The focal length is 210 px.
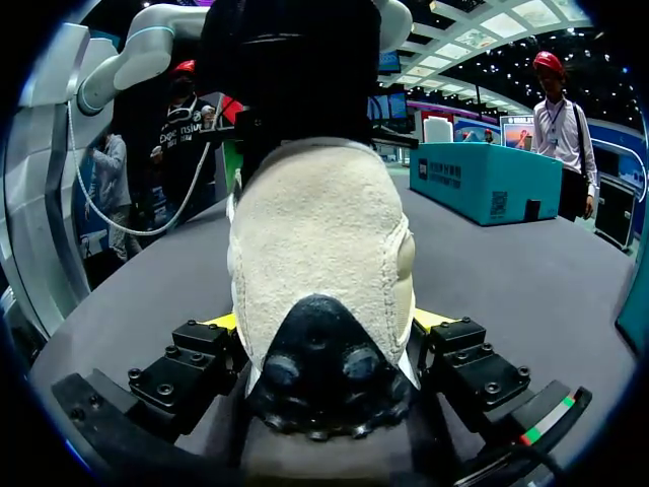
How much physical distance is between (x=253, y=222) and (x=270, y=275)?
0.069 ft

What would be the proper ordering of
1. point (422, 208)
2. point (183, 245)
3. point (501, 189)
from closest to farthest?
point (501, 189) → point (183, 245) → point (422, 208)

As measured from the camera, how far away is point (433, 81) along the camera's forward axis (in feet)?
16.459

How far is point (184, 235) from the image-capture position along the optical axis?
363 millimetres

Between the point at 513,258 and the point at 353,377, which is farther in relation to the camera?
the point at 513,258

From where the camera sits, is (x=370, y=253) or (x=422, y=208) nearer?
(x=370, y=253)

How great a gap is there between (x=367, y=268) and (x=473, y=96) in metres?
8.332

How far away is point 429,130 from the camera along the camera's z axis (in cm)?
538.0

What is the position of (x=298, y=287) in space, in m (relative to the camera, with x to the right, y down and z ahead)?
(-0.010, 0.018, 0.068)

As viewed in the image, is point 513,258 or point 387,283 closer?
point 387,283

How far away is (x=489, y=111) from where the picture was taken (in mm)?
4860

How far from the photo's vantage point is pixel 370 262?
7.1 cm

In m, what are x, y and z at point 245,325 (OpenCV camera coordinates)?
(-0.031, 0.034, 0.070)

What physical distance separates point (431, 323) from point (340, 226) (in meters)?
0.063

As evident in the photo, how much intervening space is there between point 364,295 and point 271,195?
49mm

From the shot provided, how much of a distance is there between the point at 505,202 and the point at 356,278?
37.2 cm

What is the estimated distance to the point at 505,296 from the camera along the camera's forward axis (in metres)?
0.141

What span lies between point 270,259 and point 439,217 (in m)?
0.364

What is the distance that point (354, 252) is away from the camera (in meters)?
0.071

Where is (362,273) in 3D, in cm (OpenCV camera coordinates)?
(1.1, 1.3, 7.0)

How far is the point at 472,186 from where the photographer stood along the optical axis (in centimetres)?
31.2

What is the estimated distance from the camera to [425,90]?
523.4 centimetres

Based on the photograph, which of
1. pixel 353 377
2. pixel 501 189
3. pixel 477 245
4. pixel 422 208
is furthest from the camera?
pixel 422 208
